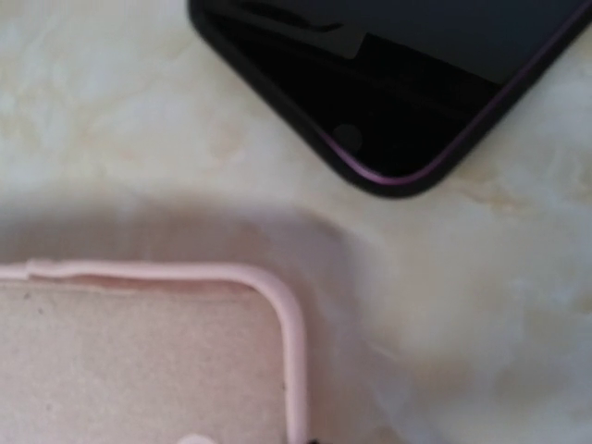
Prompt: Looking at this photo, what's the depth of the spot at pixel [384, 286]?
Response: Around 10.2 cm

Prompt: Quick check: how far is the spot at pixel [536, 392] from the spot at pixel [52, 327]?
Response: Around 11.7 cm

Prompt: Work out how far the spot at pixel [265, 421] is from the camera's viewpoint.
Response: Around 10.1 cm

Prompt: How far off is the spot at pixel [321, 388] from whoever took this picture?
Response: Around 10.6 cm

